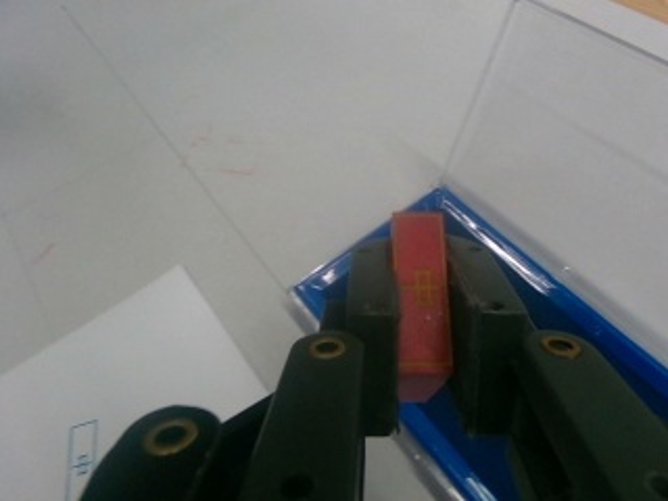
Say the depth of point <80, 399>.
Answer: 191 mm.
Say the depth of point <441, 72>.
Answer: 278 mm.
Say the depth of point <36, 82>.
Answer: 321 mm.
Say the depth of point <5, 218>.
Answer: 255 mm.
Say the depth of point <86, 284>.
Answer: 223 mm.
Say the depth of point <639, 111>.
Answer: 238 mm.
